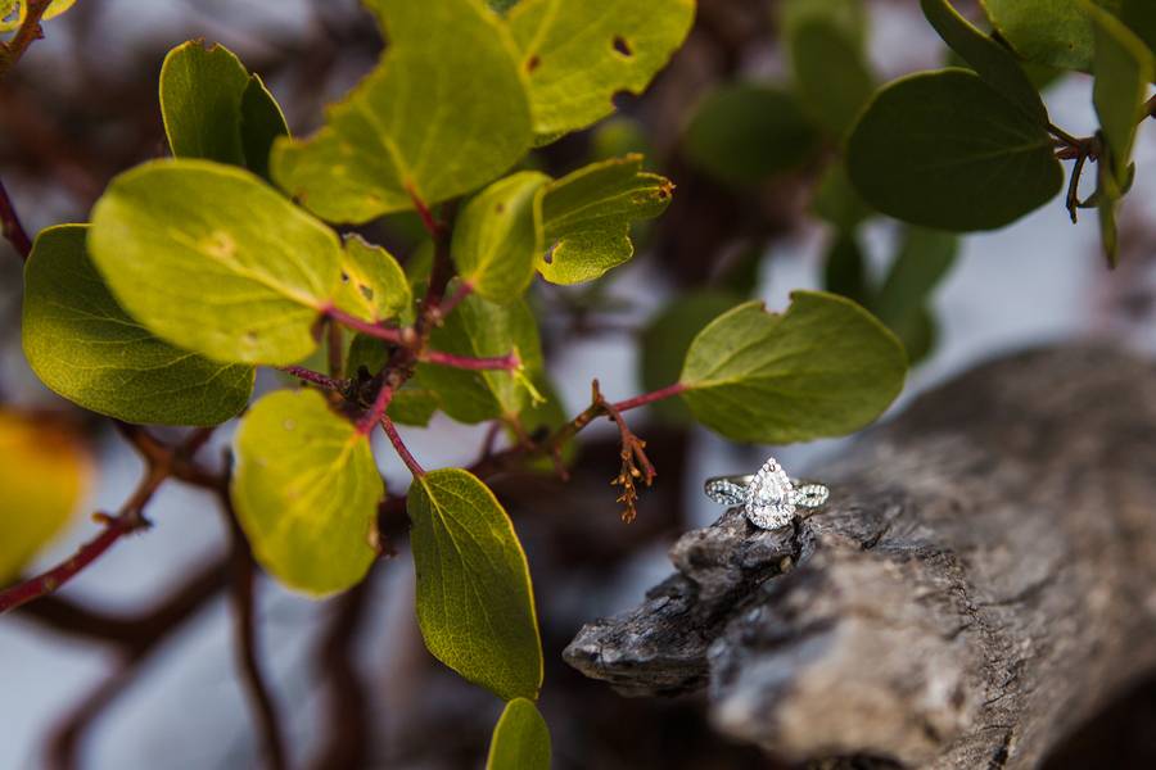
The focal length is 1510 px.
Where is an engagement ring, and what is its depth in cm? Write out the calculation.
Location: (767, 494)
Endpoints: (704, 489), (826, 499)
Apparent size = sqrt((826 - 704)^2 + (499 - 489)^2) = 122 px
True size ≈ 1.9 cm
Depth = focal length * true size / apparent size = 1510 * 1.9 / 122 = 23.5 cm
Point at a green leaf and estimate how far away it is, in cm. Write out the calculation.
Location: (215, 261)
Endpoints: (96, 204), (320, 312)
Apparent size = sqrt((320 - 96)^2 + (312 - 204)^2) = 249 px
True size ≈ 3.3 cm
Depth = focal length * true size / apparent size = 1510 * 3.3 / 249 = 20.0 cm
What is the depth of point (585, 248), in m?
0.233
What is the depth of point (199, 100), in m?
0.237
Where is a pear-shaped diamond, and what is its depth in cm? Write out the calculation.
Location: (771, 497)
Endpoints: (768, 528), (772, 457)
Apparent size = sqrt((772 - 768)^2 + (528 - 457)^2) = 71 px
True size ≈ 1.1 cm
Depth = focal length * true size / apparent size = 1510 * 1.1 / 71 = 23.4 cm
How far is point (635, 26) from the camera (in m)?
0.209
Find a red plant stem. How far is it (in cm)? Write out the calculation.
Location: (473, 362)
Endpoints: (421, 357), (520, 363)
Apparent size = sqrt((520 - 421)^2 + (363 - 357)^2) = 99 px
True size ≈ 1.5 cm
Depth = focal length * true size / apparent size = 1510 * 1.5 / 99 = 22.9 cm
